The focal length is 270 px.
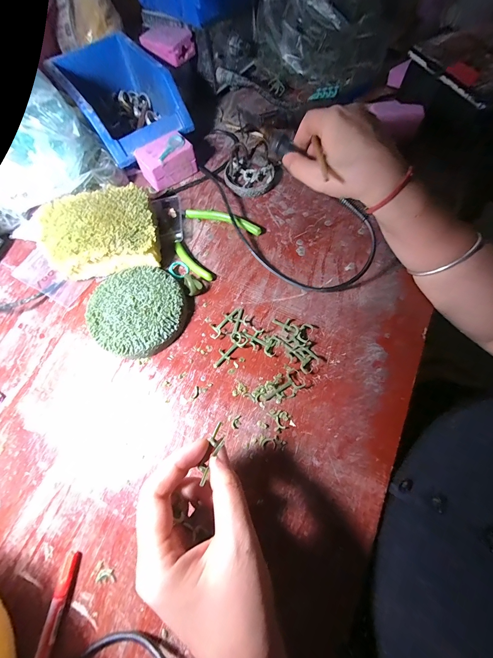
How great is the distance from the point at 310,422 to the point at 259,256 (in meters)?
0.193

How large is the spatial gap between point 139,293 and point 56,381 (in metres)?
0.127

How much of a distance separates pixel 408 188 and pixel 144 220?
0.265 metres

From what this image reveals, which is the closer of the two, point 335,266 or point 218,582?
point 218,582

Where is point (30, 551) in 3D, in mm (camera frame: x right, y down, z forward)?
(-184, 190, 226)

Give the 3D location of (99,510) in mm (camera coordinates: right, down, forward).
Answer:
(-130, 160, 234)

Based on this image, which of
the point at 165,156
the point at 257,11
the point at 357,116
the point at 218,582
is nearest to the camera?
the point at 218,582

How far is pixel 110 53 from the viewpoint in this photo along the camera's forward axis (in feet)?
1.312

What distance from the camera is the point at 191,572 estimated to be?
0.147m

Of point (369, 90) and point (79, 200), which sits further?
point (369, 90)

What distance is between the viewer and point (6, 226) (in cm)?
34.2

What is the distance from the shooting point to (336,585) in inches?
8.18

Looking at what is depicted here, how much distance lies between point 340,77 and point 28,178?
45.7 centimetres

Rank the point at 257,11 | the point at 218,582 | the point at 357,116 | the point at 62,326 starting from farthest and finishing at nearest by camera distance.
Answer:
the point at 257,11
the point at 62,326
the point at 357,116
the point at 218,582

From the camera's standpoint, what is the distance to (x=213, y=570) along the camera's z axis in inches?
5.80

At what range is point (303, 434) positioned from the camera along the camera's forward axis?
251mm

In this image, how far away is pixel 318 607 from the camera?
20.0 centimetres

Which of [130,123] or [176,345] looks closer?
[176,345]

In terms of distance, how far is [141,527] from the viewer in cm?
15.6

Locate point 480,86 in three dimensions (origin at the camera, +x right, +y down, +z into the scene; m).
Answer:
(0.288, -0.299, 0.327)

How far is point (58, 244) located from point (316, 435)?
0.340 metres

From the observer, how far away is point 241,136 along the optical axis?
0.407 meters
